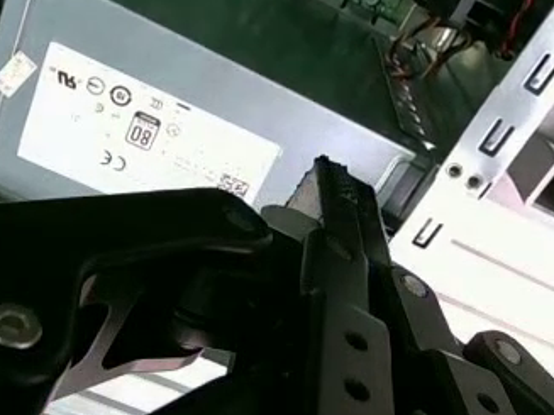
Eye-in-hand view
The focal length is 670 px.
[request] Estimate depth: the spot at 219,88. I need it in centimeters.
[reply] about 21.0 centimeters
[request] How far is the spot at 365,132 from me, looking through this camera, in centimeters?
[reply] about 21.5 centimeters
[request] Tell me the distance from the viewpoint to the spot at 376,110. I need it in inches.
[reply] about 9.2 inches
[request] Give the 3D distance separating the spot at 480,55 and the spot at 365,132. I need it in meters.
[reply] about 0.082 meters
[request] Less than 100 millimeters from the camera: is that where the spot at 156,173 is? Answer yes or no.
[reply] no
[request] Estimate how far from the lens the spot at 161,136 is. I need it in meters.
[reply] about 0.219 meters
